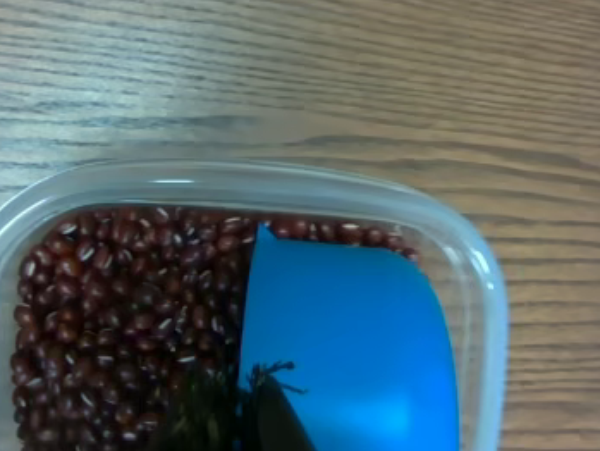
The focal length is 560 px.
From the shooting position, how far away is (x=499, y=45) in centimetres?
25.9

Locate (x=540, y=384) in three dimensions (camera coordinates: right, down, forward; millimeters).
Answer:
(113, 75, 280)

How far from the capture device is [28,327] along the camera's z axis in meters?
0.16

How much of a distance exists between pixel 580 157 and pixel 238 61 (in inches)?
6.76

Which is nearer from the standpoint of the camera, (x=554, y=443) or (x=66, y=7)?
(x=66, y=7)

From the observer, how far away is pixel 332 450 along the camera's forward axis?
10.3 centimetres

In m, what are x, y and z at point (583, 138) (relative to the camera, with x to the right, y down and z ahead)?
(0.135, -0.042, 0.278)

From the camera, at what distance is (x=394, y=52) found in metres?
0.24

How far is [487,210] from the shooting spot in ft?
0.86

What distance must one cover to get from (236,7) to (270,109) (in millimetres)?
42

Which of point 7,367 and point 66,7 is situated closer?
point 7,367

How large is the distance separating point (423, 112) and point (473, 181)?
1.56 inches

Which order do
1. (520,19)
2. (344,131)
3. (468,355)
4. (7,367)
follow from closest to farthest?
(7,367)
(468,355)
(344,131)
(520,19)

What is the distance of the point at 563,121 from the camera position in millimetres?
273

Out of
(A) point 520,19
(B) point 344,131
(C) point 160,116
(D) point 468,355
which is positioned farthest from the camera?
(A) point 520,19

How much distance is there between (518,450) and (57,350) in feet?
0.72

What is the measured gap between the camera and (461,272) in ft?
0.60

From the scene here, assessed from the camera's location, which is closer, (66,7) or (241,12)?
(66,7)

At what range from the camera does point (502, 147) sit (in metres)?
0.26

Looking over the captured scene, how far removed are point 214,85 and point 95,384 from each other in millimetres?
119

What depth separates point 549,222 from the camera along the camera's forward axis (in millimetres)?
275

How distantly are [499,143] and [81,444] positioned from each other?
0.693ft

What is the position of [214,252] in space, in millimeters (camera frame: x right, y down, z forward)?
(-27, 8, 174)
